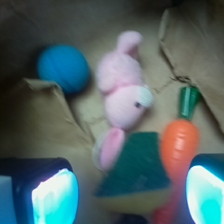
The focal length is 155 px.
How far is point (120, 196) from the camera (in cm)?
8.3
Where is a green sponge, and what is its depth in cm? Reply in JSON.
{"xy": [136, 170], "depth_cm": 9.3}
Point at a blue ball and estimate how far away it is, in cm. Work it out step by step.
Position in the image: (63, 67)
Endpoints: (41, 53), (88, 81)
Size in pixels = √((88 − 41)² + (81 − 53)²) = 55 px
Physical size ≈ 4.1 cm
Depth = focal length × physical size ÷ size in pixels = 155 × 4.1 ÷ 55 = 11.6 cm
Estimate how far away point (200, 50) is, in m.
0.155
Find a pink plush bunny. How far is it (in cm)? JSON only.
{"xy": [124, 101], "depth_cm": 11.2}
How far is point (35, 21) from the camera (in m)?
0.118
